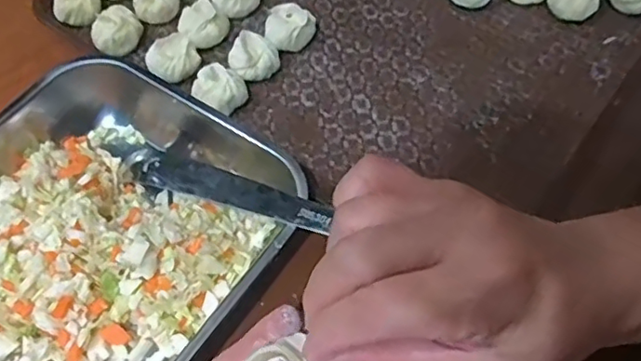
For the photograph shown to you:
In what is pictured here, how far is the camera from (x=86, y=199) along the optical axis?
0.998 feet

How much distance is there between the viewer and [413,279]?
0.195 meters

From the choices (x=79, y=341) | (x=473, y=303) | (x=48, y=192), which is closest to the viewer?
(x=473, y=303)

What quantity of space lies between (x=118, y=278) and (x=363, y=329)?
0.155 metres

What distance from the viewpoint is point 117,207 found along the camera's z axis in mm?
324

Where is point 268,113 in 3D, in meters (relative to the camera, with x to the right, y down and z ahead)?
(-0.035, -0.042, 0.379)

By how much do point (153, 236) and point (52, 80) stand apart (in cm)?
12.9

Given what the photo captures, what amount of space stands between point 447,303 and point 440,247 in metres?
0.019

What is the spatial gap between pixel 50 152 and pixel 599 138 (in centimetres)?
34.0

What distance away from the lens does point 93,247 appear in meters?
0.294

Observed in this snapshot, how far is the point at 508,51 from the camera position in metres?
0.419

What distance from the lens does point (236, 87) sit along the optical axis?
1.206 feet

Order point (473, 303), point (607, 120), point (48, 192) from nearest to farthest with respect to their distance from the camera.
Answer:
point (473, 303) → point (48, 192) → point (607, 120)

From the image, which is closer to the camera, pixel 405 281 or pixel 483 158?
pixel 405 281

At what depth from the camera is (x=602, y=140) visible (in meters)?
0.388

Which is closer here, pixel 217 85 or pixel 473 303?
pixel 473 303

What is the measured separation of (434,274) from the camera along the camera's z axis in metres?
0.193

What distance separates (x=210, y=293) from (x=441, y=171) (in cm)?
15.9

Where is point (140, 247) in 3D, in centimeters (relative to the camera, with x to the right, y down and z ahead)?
(-9.3, 3.5, 28.7)

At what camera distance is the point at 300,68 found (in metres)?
0.402

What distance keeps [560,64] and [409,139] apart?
12.4cm

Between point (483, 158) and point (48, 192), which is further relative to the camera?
point (483, 158)

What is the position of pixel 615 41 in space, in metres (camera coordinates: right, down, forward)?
(0.201, -0.094, 0.435)
